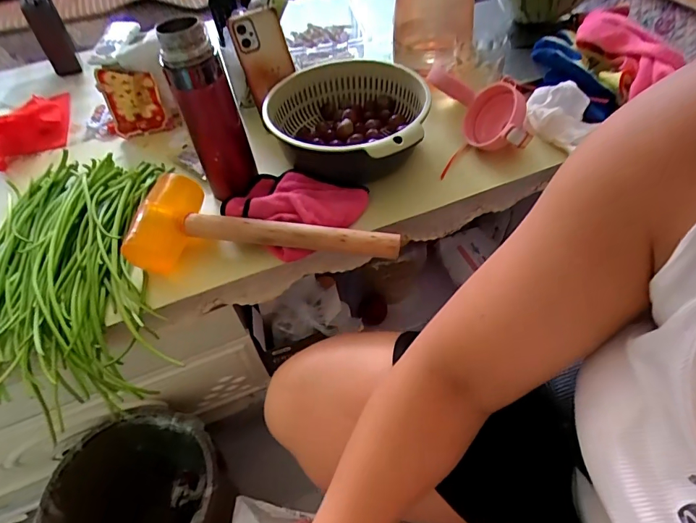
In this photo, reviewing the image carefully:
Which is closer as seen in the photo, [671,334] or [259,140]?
[671,334]

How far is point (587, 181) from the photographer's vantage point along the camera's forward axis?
24.9cm

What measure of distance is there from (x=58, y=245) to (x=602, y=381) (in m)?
0.575

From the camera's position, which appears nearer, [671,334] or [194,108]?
[671,334]

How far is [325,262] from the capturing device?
53.6cm

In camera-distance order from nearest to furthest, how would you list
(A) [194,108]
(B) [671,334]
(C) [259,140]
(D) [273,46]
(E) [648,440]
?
(B) [671,334] < (E) [648,440] < (A) [194,108] < (D) [273,46] < (C) [259,140]

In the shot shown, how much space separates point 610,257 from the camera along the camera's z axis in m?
0.250

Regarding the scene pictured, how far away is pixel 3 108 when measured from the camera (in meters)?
0.829

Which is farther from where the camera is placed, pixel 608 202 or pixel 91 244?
pixel 91 244

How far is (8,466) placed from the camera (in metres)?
0.638

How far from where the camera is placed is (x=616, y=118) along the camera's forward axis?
252mm

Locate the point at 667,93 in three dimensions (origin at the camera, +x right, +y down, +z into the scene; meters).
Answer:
(0.176, -0.092, 0.237)

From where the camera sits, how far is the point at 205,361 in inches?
25.90

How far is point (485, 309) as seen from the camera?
31.1 cm

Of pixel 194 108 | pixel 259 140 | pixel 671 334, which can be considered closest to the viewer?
pixel 671 334

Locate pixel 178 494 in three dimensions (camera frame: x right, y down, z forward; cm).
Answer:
(-29.5, 40.5, 75.1)

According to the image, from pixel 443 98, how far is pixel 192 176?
428 millimetres

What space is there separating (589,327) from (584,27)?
0.644 m

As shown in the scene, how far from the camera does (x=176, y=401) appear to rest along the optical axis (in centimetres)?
69.8

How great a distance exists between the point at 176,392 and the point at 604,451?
1.962 feet

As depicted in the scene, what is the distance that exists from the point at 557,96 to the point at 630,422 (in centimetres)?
51.7

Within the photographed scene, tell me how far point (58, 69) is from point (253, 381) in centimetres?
74.6

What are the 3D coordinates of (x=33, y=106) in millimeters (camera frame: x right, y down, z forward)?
(-534, -264, 734)
